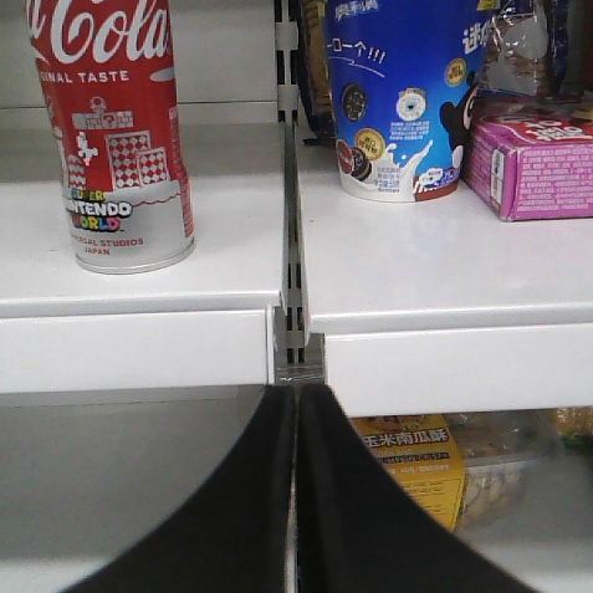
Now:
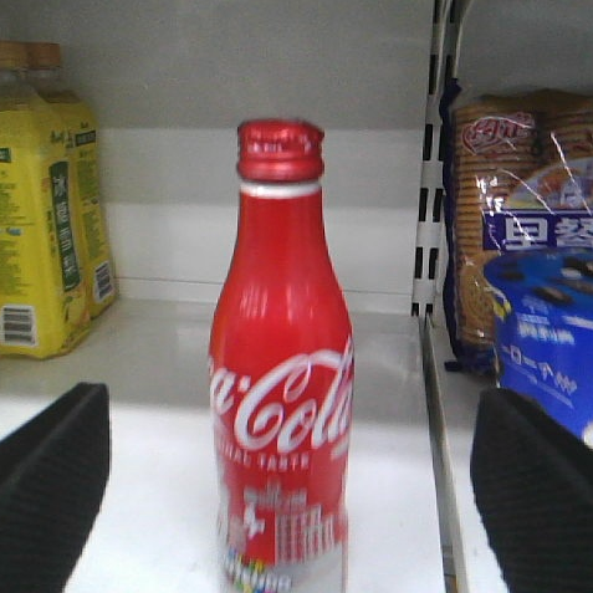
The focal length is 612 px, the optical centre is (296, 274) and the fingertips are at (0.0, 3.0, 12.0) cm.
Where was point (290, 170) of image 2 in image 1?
out of view
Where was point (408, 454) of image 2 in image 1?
[263, 186]
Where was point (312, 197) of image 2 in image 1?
out of view
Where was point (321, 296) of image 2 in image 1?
out of view
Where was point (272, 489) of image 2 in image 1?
[98, 108]
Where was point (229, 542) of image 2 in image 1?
[70, 185]
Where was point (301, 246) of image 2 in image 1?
out of view
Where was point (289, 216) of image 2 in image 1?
out of view
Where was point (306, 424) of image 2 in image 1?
[118, 31]
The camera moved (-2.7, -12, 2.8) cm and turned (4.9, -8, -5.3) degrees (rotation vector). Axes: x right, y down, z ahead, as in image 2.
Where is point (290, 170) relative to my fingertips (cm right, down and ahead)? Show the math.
Same point in image 1: out of view, so can't triangulate
Depth ≈ 18.9 cm
Right of the camera = (x − centre x) × depth / focal length = (290 − 296) × 18.9 / 612 = -0.2 cm
Down from the camera = (y − centre y) × depth / focal length = (170 − 274) × 18.9 / 612 = -3.2 cm
Offset = (right, down, depth) − fingertips = (-0.2, -3.2, 18.9) − (0.0, 3.0, 12.0) = (-0.2, -6.2, 6.9) cm
Between the fingers? no
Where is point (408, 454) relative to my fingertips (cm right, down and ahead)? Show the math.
Same point in image 1: (263, 186)
Lens distortion: small
Without the rotation = (263, 186) rotated by (-4.9, 8, 5.3) degrees = (354, 240)
Shift in y = 240 − 454 = -214 px
Pixels from centre = 240 − 274 = -34 px
Depth = (focal length × move down − pixels from centre × move ahead) / shift = (612 × (-12) − (-34) × 2.8) / (-214) = (-7344 − (-95.2)) / (-214) = -7248.8 / (-214) = 33.9 cm
Right of the camera = (x − centre x) × depth / focal length = (408 − 296) × 33.9 / 612 = 6.2 cm
Down from the camera = (y − centre y) × depth / focal length = (454 − 274) × 33.9 / 612 = 10.0 cm
Offset = (right, down, depth) − fingertips = (6.2, 10.0, 33.9) − (0.0, 3.0, 12.0) = (6.2, 7.0, 21.9) cm
Between the fingers? no
